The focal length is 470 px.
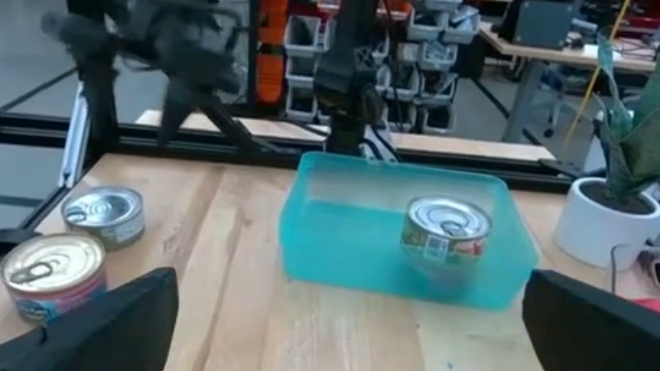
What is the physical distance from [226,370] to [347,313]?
0.128 metres

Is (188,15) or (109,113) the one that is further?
(109,113)

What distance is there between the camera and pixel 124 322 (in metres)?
0.078

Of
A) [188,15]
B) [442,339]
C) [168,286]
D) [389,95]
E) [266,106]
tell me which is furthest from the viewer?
[266,106]

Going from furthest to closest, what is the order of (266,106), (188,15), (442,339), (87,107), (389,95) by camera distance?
1. (266,106)
2. (389,95)
3. (87,107)
4. (442,339)
5. (188,15)

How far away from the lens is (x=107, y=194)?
1.709 ft

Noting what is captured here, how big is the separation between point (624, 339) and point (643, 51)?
2794 mm

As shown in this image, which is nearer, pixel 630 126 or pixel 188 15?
pixel 188 15

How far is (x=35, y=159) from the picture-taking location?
2.301 m

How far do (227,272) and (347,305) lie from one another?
0.128 metres

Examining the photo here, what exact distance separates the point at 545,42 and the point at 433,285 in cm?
196.9

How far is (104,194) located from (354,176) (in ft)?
1.001

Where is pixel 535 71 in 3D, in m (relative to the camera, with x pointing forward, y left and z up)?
(2.424, -1.025, 0.570)

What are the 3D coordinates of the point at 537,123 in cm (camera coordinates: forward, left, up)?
(337.1, -145.2, 43.1)

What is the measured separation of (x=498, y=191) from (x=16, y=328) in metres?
0.514

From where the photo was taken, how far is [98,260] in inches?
15.94

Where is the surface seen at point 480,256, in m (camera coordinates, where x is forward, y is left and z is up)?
(0.451, -0.143, -0.068)

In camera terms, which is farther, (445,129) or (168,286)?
(445,129)

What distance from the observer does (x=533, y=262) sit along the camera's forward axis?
0.441 metres

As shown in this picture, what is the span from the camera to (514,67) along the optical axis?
3858mm

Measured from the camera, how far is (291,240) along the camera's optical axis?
0.459 m

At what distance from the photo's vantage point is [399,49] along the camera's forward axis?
2.246 m

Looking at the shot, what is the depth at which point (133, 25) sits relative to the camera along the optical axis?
389mm
